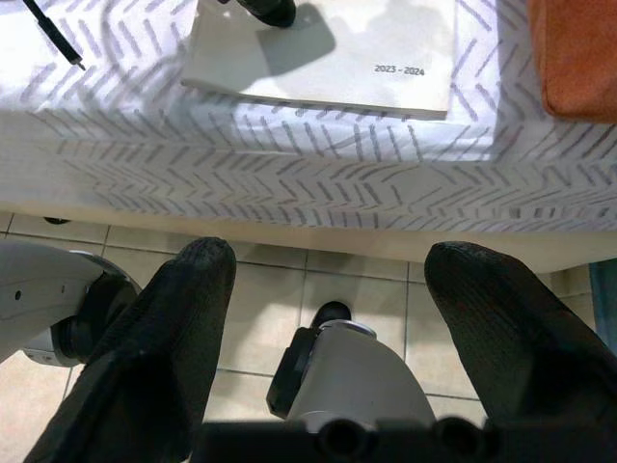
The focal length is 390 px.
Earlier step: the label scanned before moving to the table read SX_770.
> How far from the camera would you say the catalogue @ 328,53 is? Roughly is fine. Use a full sentence.
Relative to the camera, the catalogue @ 328,53 sits at a depth of 11 inches.
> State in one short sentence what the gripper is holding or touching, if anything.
The gripper is open and isn't holding anything.
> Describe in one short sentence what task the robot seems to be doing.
The robot seems to be positioned at the edge of a cloth-covered table, perhaps getting ready to reach for something on it.
> Give the depth of pixel 362,265 relative to the camera. Roughly is fine. Use a full sentence.
Pixel 362,265 has a depth from the camera of 28 inches.
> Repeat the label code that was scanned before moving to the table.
SX_770
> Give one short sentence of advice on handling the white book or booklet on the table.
Clear away the dark object resting on it first, then grip it by an edge without creasing the pages.
> Please give distance of pixel 133,231 from the catalogue @ 328,53. Roughly is fine. Use a full sentence.
The real-world distance between pixel 133,231 and the catalogue @ 328,53 is approximately 23 inches.
